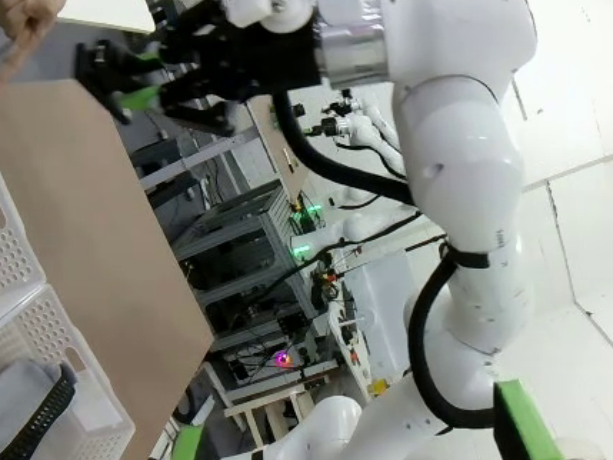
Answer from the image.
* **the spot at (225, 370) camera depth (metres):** 2.94
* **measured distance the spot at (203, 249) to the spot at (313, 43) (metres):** 2.19
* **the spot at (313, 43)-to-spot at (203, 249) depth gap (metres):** 2.12
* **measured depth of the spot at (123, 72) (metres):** 0.40
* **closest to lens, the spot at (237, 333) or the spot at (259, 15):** spot at (259, 15)
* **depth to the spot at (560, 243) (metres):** 4.18
